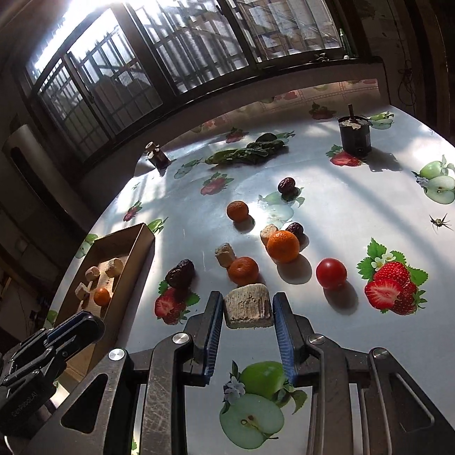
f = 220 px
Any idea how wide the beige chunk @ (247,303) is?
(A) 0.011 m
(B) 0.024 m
(B) 0.024 m

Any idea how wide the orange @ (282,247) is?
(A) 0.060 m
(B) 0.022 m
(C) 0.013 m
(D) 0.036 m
(D) 0.036 m

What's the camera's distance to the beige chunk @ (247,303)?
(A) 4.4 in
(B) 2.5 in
(A) 4.4 in

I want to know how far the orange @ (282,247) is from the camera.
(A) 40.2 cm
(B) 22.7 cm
(B) 22.7 cm

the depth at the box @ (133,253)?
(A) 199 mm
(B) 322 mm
(B) 322 mm

